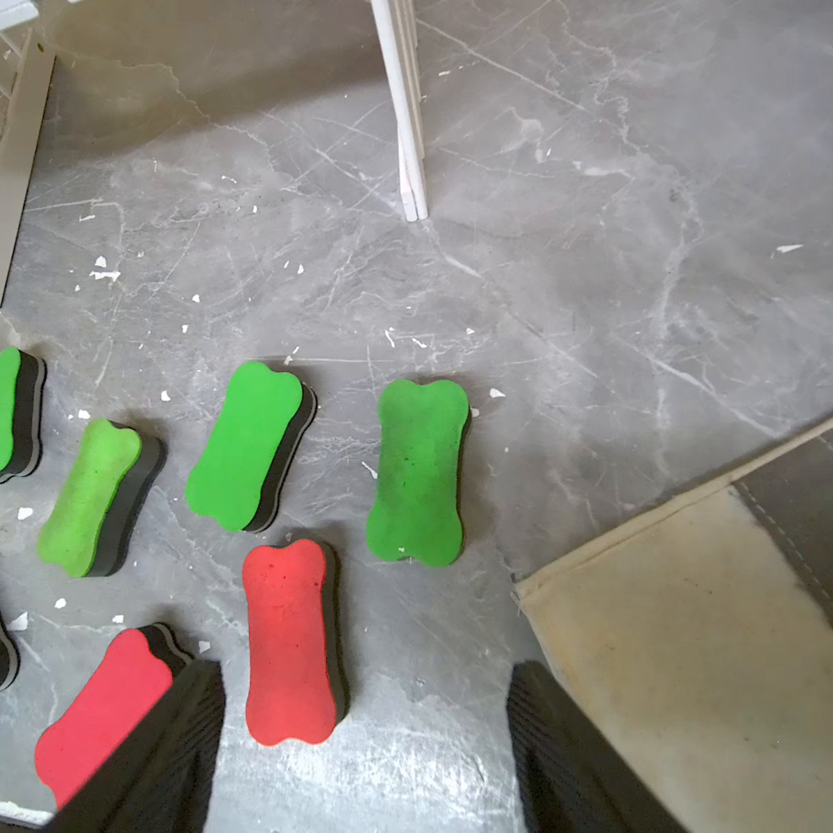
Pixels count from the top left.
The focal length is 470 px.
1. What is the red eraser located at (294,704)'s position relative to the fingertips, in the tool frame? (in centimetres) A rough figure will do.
3 left, then 9 down, then 6 forward
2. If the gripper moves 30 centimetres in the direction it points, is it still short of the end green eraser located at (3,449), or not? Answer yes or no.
no
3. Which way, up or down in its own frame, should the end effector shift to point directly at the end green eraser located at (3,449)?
down
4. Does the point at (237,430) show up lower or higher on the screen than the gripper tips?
higher
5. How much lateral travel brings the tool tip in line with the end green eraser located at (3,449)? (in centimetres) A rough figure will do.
20 left
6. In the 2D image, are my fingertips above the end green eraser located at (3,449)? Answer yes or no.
no
